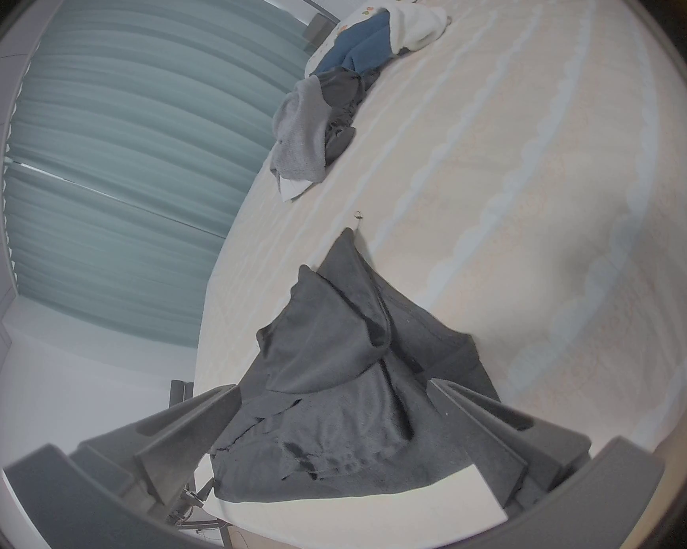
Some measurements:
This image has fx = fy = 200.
Query: Where along the depth axis is the surface at (345, 184), counting from the camera?
A) 267 mm
B) 383 mm
Result: A
Query: Could you estimate how far the surface at (386, 290) is from the camera?
A) 81 mm
B) 163 mm
C) 329 mm
D) 40 mm
Result: B
Query: Does the gap between the lens and the surface at (145, 248) exceed 3000 mm?
A) Yes
B) No
Result: B
Query: Depth estimate for the surface at (143, 219), please.
A) 5236 mm
B) 1152 mm
C) 1908 mm
D) 3161 mm
Result: B
Query: distance from camera to the surface at (358, 102)?
A) 197 mm
B) 529 mm
C) 322 mm
Result: C
